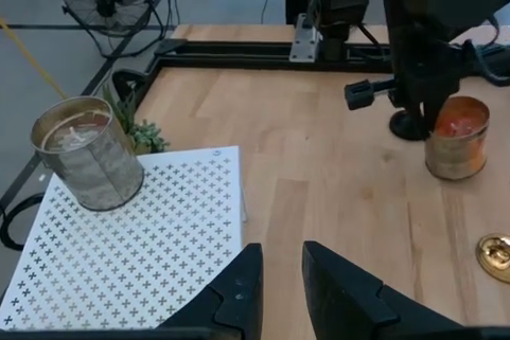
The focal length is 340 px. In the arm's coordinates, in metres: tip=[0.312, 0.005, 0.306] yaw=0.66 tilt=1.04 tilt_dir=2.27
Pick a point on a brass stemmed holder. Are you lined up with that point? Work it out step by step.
Brass stemmed holder: at (506, 255)
Going straight down, the gripper lands: below the image
Offset right in the image ~ 0.285 m
Offset up in the image ~ 0.150 m
Image right, in the arm's axes = (cos(yaw), sin(yaw)) = (cos(0.66), sin(0.66)) = (0.790, 0.613)
Image up, in the arm's axes = (-sin(yaw), cos(yaw)) = (-0.613, 0.790)
Move = offset right * image right + offset up * image up = 0.285 * (0.790, 0.613) + 0.150 * (-0.613, 0.790) = (0.133, 0.293) m
Target = tip + move = (0.312, 0.005) + (0.133, 0.293) = (0.445, 0.298) m
Distance to move = sqrt(0.133**2 + 0.293**2) = 0.322 m
Lined up (within 0.02 m)? 0.322 >= 0.02, so no
